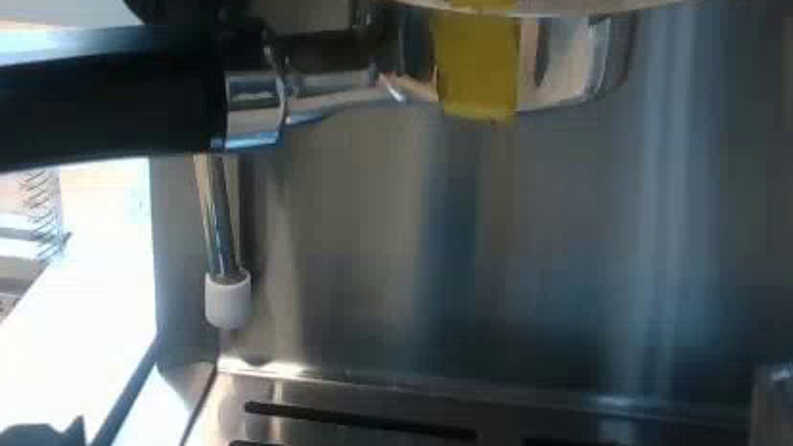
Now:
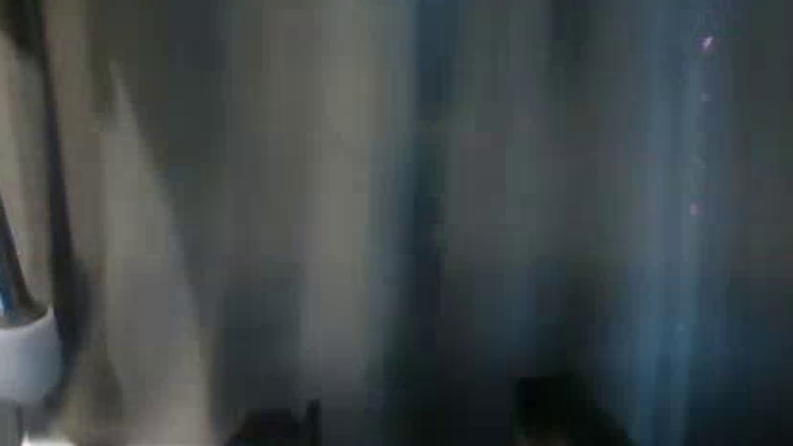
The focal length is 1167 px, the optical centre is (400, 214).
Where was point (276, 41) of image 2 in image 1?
[393, 122]
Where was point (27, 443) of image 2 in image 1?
[222, 357]
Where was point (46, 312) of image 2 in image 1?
[246, 277]
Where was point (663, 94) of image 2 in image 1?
[613, 158]
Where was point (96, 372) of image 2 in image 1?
[268, 314]
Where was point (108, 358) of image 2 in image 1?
[276, 306]
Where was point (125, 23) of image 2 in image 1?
hidden
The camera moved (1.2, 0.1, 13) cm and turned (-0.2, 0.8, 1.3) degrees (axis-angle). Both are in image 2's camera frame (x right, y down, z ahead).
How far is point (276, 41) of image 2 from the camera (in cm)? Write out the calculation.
Match in image 1: (393, 122)
Lens distortion: small
With the camera's turn undone = (393, 122) rotated by (0.2, -0.8, -1.3) degrees = (375, 118)
Parallax in x = 375 - 276 = 99 px
Pixels from centre = 375 - 400 = -25 px
Depth = (focal length × move right - pixels from centre × move ahead) / parallax = (1167 × 1.2 - (-25) × 13) / 99 = (1400.4 - (-325)) / 99 = 1725.4 / 99 = 17.4 cm
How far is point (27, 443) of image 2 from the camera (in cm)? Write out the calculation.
Match in image 1: (222, 357)
Lens distortion: small
With the camera's turn undone = (222, 357) rotated by (0.2, -0.8, -1.3) degrees = (209, 357)
Parallax in x = 209 - 27 = 182 px
Pixels from centre = 209 - 400 = -191 px
Depth = (focal length × move right - pixels from centre × move ahead) / parallax = (1167 × 1.2 - (-191) × 13) / 182 = (1400.4 - (-2483)) / 182 = 3883.4 / 182 = 21.3 cm
